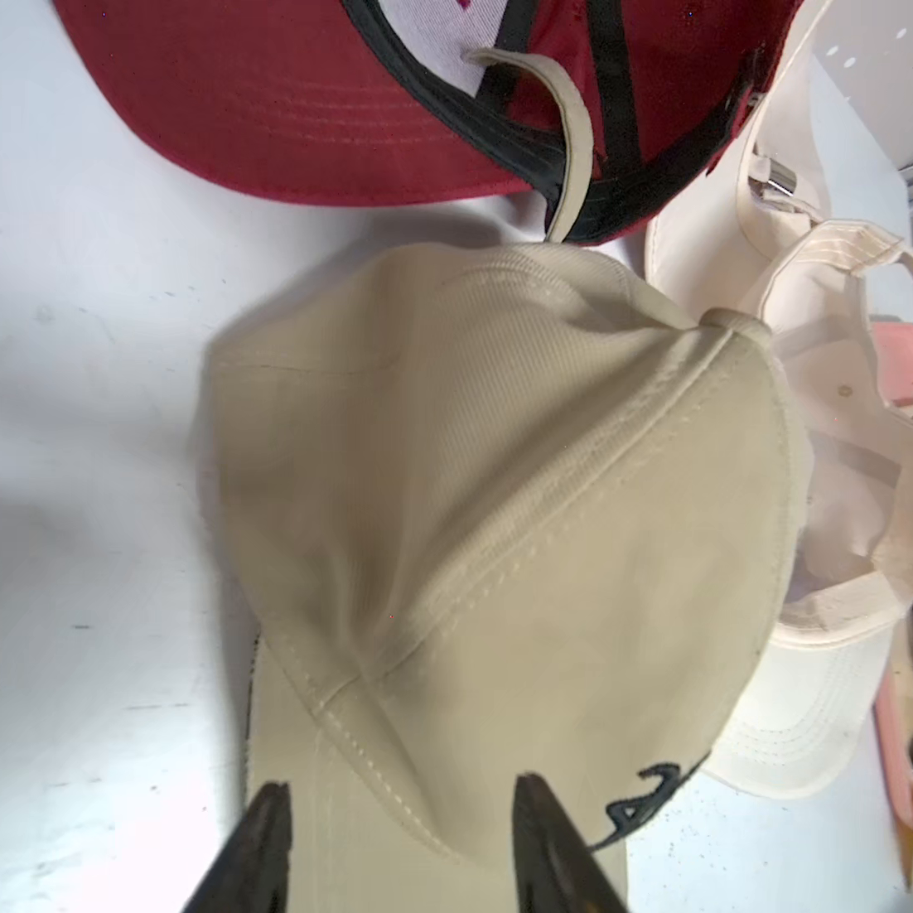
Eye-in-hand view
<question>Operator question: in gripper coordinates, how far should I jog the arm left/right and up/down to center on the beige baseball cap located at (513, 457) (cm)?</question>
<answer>2.6 cm to the right and 3.7 cm up.</answer>
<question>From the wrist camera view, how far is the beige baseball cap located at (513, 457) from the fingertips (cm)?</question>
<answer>6.9 cm.</answer>
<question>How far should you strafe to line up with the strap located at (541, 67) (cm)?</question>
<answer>5.4 cm to the right.</answer>
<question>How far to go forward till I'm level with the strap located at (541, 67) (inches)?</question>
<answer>7.4 in.</answer>
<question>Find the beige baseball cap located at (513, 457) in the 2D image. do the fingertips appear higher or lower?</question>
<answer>Lower.</answer>
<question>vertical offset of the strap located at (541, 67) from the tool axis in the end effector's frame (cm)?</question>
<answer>12.4 cm up.</answer>
